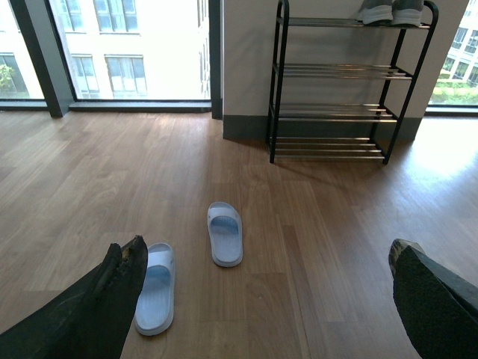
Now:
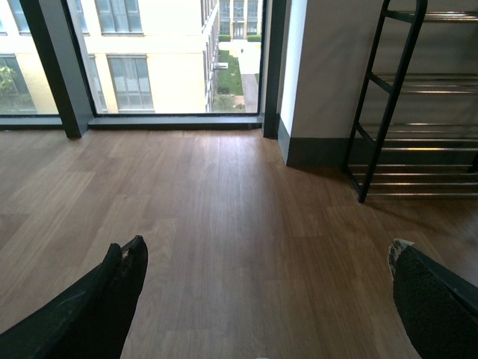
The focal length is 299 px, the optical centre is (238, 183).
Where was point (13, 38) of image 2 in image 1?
[11, 36]
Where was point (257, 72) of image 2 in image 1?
hidden
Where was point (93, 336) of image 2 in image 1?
on the gripper
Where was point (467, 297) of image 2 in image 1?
on the gripper
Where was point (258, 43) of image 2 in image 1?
hidden
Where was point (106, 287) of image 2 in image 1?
on the gripper
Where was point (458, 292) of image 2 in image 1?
on the gripper
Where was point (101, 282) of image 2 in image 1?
on the gripper
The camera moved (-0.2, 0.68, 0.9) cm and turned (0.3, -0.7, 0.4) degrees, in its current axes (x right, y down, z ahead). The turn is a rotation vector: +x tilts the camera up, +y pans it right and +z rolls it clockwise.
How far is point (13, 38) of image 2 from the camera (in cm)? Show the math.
In image 1: (11, 36)
Lens distortion: small
Corrected for the turn = (11, 36) rotated by (-0.3, 0.7, -0.4) degrees = (16, 41)
Parallax in x = 16 - 13 = 3 px, too small to triangulate
Estimated depth ≈ 137.4 cm
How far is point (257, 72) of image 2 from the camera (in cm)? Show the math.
In image 1: hidden, so can't triangulate
Estimated depth ≈ 144.5 cm
